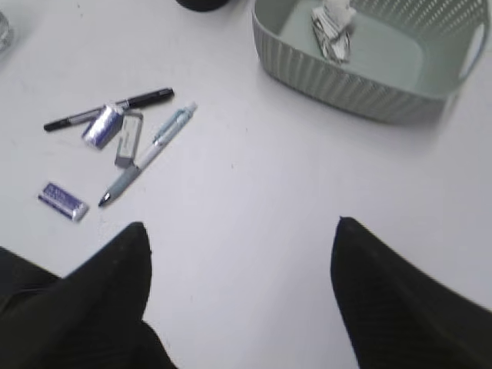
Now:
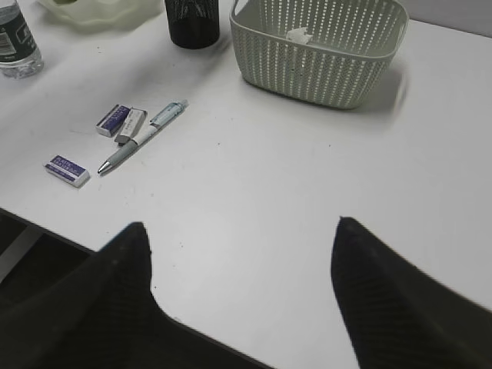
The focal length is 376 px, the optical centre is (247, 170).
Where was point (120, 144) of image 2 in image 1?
[119, 167]
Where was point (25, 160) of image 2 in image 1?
[14, 182]
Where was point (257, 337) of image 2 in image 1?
out of view
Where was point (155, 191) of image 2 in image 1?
[162, 231]
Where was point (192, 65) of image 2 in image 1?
[200, 38]
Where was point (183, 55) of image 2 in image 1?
[187, 19]
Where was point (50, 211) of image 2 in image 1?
[51, 253]
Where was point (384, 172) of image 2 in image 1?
[416, 216]
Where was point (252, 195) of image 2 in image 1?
[267, 242]
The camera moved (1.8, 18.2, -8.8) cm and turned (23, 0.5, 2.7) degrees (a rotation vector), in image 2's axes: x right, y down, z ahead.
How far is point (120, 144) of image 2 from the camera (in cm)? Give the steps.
Same point in image 1: (119, 167)
Lens distortion: small
Without the rotation = (119, 167) rotated by (-23, -0.5, -2.7) degrees = (108, 333)
Disparity in y = 333 - 144 = 189 px
Pixels from centre = 333 - 170 = 163 px
Depth = (focal length * move down - pixels from centre * move ahead) / disparity = (376 * 18.2 - 163 * (-8.8)) / 189 = (6843.2 - (-1434.4)) / 189 = 8277.6 / 189 = 43.8 cm
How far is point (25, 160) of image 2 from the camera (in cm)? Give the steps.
Same point in image 1: (14, 182)
Lens distortion: small
Without the rotation = (14, 182) rotated by (-23, -0.5, -2.7) degrees = (-11, 358)
Disparity in y = 358 - 160 = 198 px
Pixels from centre = 358 - 170 = 188 px
Depth = (focal length * move down - pixels from centre * move ahead) / disparity = (376 * 18.2 - 188 * (-8.8)) / 198 = (6843.2 - (-1654.4)) / 198 = 8497.6 / 198 = 42.9 cm
